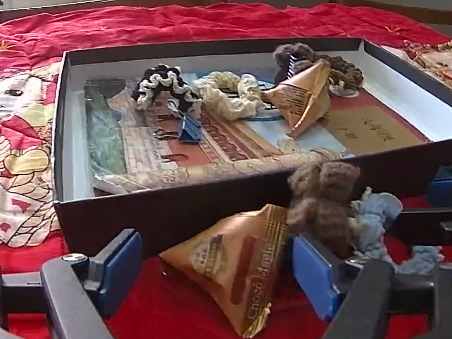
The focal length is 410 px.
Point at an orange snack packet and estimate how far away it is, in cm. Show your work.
Position in the image: (233, 261)
Edge pixels: (209, 293), (286, 215)
Size in the image = √((286 - 209)² + (293 - 215)²) = 110 px
Actual size ≈ 4.8 cm
Distance from the camera = focal length · actual size / size in the image = 410 · 4.8 / 110 = 17.9 cm
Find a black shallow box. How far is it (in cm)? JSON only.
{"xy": [163, 208], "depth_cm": 18.9}
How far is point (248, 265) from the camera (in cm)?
16.8
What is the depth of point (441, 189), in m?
0.214
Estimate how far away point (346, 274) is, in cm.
10.2
